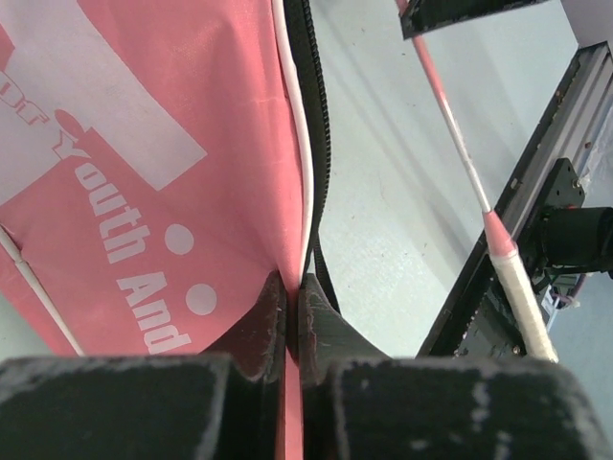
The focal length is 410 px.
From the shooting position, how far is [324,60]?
30.1cm

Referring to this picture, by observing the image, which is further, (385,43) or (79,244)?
(385,43)

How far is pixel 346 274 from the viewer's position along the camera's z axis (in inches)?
12.30

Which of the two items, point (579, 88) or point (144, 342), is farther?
point (579, 88)

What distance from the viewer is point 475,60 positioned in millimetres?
409

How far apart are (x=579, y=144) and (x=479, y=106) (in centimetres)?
21.4

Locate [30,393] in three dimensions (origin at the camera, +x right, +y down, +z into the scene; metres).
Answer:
(-0.022, 0.013, 0.032)

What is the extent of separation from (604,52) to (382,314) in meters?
0.53

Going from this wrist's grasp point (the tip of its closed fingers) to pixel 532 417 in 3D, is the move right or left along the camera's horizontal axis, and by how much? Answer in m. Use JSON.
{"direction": "right", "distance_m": 0.022}

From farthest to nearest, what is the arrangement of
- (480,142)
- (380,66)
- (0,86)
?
(480,142) > (380,66) > (0,86)

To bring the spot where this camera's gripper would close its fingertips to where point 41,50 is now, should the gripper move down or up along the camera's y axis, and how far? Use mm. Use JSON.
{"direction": "up", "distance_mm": 93}

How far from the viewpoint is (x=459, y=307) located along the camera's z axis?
402 millimetres

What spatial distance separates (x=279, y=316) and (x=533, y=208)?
443mm

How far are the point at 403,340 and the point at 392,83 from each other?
0.703 ft

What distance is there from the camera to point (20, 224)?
18.4cm

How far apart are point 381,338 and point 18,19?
30.1cm

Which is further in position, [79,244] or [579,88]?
[579,88]

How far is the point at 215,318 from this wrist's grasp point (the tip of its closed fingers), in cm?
4.6

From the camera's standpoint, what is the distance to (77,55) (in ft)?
0.55

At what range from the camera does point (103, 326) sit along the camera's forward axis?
194 millimetres

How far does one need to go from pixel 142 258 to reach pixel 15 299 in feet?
0.22

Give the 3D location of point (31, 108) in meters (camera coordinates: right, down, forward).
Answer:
(-0.119, -0.052, 0.174)

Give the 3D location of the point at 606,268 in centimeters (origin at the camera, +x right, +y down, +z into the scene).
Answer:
(28.8, 3.7, 39.7)

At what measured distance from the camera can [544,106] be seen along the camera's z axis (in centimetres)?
48.6

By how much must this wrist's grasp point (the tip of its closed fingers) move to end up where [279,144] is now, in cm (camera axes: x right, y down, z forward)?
(-0.3, -4.2, -3.5)

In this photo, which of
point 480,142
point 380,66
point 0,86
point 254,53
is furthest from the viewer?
point 480,142

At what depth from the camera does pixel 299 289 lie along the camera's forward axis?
12.3cm
